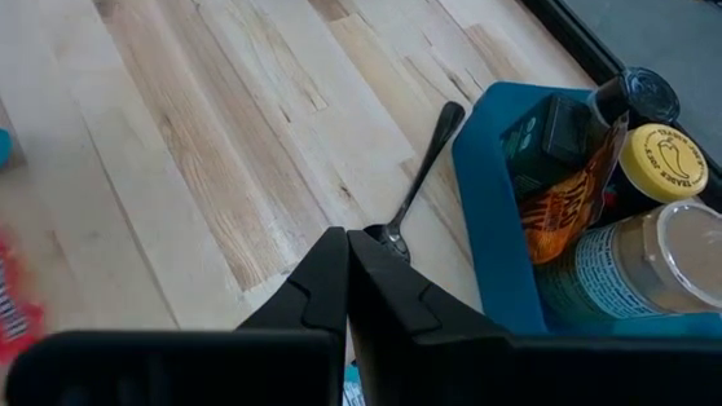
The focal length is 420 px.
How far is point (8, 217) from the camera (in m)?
0.269
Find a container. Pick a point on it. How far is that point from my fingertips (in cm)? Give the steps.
Where the fingertips would meet: pixel (348, 247), depth: about 10.9 cm
Container: pixel (639, 269), depth: about 22.5 cm
Ahead = object depth - fingertip depth = 22.5 - 10.9 = 11.6 cm
Right of the fingertips: about 16.9 cm
Down from the fingertips: about 3.2 cm
Straight-line distance = sqrt(ahead^2 + right^2 + down^2) = sqrt(11.6^2 + 16.9^2 + 3.2^2) = 20.7 cm
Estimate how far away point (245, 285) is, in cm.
28.1
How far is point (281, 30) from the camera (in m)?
0.375
